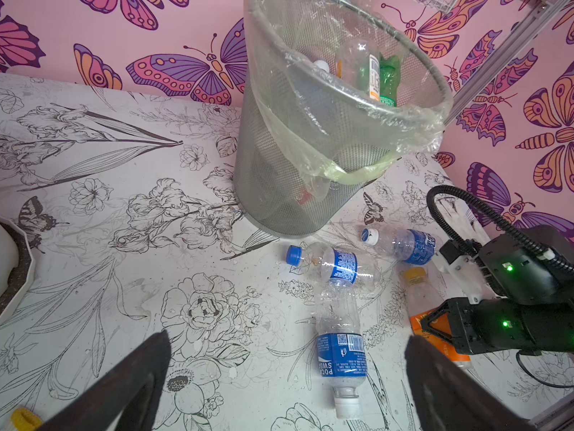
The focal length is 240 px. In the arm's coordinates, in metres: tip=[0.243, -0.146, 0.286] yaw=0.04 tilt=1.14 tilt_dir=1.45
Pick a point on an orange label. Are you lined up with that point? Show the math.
Orange label: pixel (440, 324)
Where the gripper would land if lowered vertically: (216, 389)
Gap right in the image ≈ 0.335 m
Gap up in the image ≈ 0.082 m
Image right, in the arm's axes = (cos(yaw), sin(yaw)) = (cos(0.04), sin(0.04)) = (0.999, 0.040)
Image up, in the arm's axes = (-sin(yaw), cos(yaw)) = (-0.040, 0.999)
Move = gap right × image right + gap up × image up = 0.335 × (0.999, 0.040) + 0.082 × (-0.040, 0.999) = (0.331, 0.095) m
Goal = tip + move = (0.243, -0.146) + (0.331, 0.095) = (0.574, -0.051) m
Length of the move = √(0.331² + 0.095²) = 0.344 m
Lined up (within 0.02 m)? 0.344 ≥ 0.02, so no
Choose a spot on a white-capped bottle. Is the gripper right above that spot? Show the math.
White-capped bottle: pixel (341, 356)
Where the gripper would land if lowered vertically: (216, 389)
Gap right in the image ≈ 0.150 m
Gap up in the image ≈ 0.032 m
Image right, in the arm's axes = (cos(yaw), sin(yaw)) = (cos(0.04), sin(0.04)) = (0.999, 0.040)
Image up, in the arm's axes = (-sin(yaw), cos(yaw)) = (-0.040, 0.999)
Move = gap right × image right + gap up × image up = 0.150 × (0.999, 0.040) + 0.032 × (-0.040, 0.999) = (0.149, 0.038) m
Goal = tip + move = (0.243, -0.146) + (0.149, 0.038) = (0.392, -0.108) m
Length of the move = √(0.149² + 0.038²) = 0.154 m
Lined up (within 0.02 m)? 0.154 ≥ 0.02, so no
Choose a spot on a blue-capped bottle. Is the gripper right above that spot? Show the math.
Blue-capped bottle: pixel (411, 246)
Where the gripper would land if lowered vertically: (216, 389)
Gap right in the image ≈ 0.330 m
Gap up in the image ≈ 0.217 m
Image right, in the arm's axes = (cos(yaw), sin(yaw)) = (cos(0.04), sin(0.04)) = (0.999, 0.040)
Image up, in the arm's axes = (-sin(yaw), cos(yaw)) = (-0.040, 0.999)
Move = gap right × image right + gap up × image up = 0.330 × (0.999, 0.040) + 0.217 × (-0.040, 0.999) = (0.321, 0.230) m
Goal = tip + move = (0.243, -0.146) + (0.321, 0.230) = (0.564, 0.084) m
Length of the move = √(0.321² + 0.230²) = 0.395 m
Lined up (within 0.02 m)? 0.395 ≥ 0.02, so no
